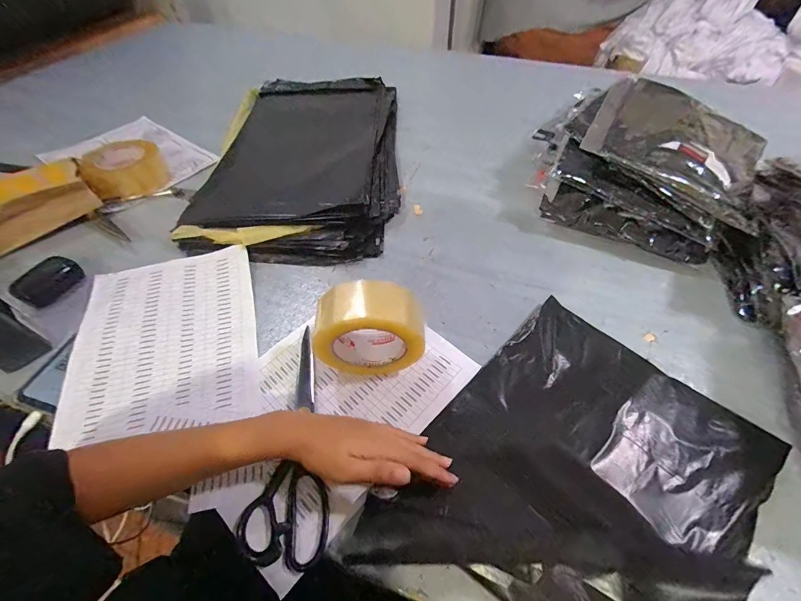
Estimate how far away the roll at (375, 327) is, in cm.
39.8
